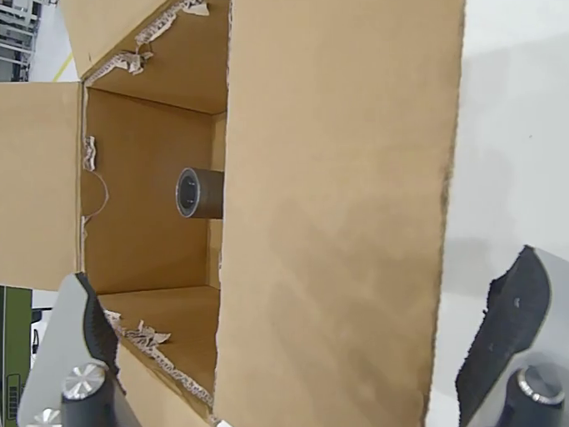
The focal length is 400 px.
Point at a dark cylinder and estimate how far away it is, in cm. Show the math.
Location: (198, 193)
Edges: (198, 218), (200, 169)
Apparent span = √((200 − 198)² + (218 − 169)²) = 49 px
True span ≈ 4.8 cm
Depth = focal length × true span ÷ apparent span = 400 × 4.8 ÷ 49 = 39.2 cm
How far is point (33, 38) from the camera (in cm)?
480.3
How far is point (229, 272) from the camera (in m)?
0.186
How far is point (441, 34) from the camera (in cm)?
10.2
